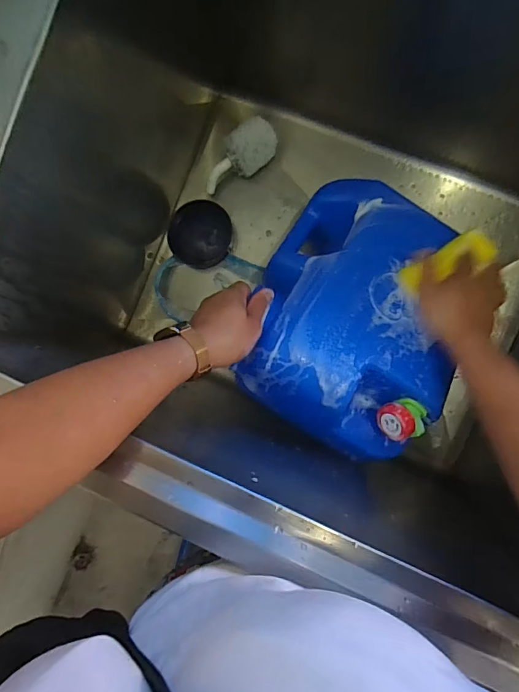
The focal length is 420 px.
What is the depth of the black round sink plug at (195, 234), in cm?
70.5
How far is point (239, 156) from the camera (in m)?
0.644
